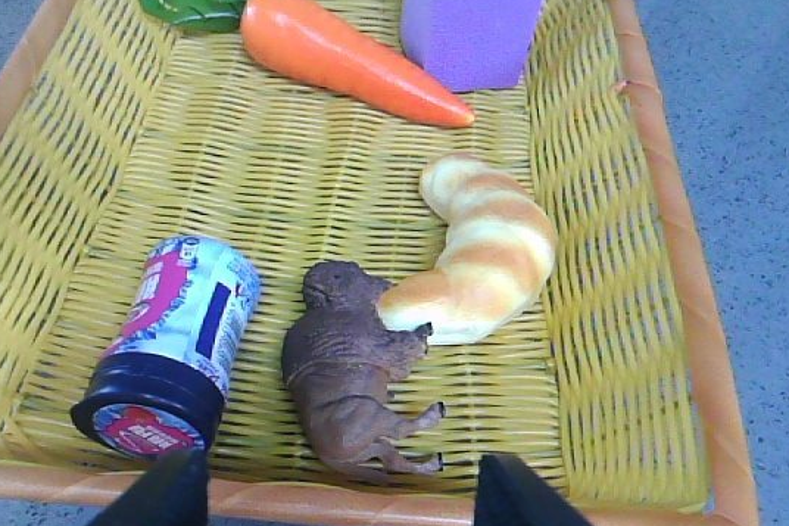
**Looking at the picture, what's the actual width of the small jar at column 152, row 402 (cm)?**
4.2

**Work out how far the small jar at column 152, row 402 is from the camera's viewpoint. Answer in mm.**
241

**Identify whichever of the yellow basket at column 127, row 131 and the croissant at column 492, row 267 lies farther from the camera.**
yellow basket

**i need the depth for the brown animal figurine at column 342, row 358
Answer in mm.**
281

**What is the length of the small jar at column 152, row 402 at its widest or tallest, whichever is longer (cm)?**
8.7

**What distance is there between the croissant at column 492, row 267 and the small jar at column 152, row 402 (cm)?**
14.9

